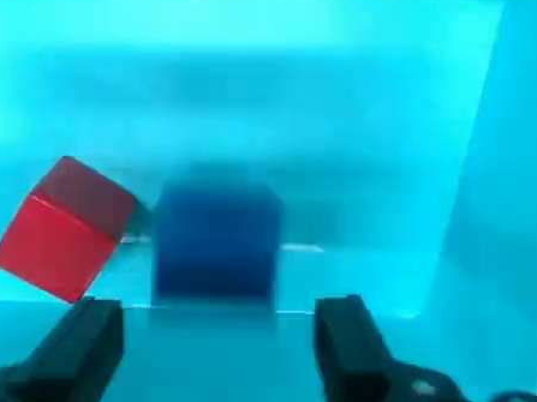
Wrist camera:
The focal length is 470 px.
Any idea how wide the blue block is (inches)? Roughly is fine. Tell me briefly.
Somewhere near 3in.
